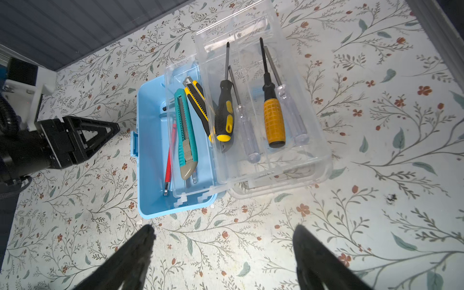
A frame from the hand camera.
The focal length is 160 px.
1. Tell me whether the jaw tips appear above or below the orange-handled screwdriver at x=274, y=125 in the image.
In the image, the jaw tips are below the orange-handled screwdriver at x=274, y=125.
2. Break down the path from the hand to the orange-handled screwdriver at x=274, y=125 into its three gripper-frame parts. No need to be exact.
The orange-handled screwdriver at x=274, y=125 is 2 inches to the right, 1 inch up and 4 inches forward.
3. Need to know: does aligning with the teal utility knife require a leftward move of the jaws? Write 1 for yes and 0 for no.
1
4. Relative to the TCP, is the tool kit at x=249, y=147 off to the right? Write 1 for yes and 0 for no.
1
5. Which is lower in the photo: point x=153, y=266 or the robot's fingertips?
Point x=153, y=266 is lower in the photo.
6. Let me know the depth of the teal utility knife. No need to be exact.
Approximately 11 inches.
